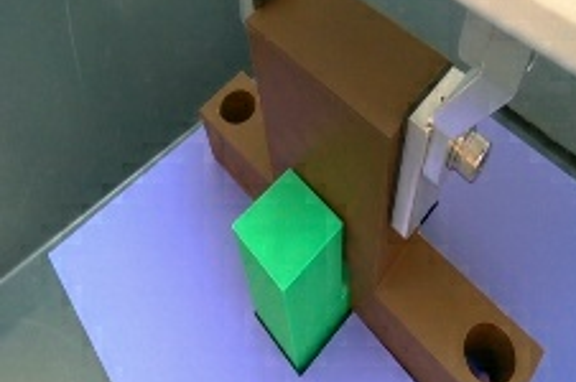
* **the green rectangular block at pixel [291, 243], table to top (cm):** 5.4
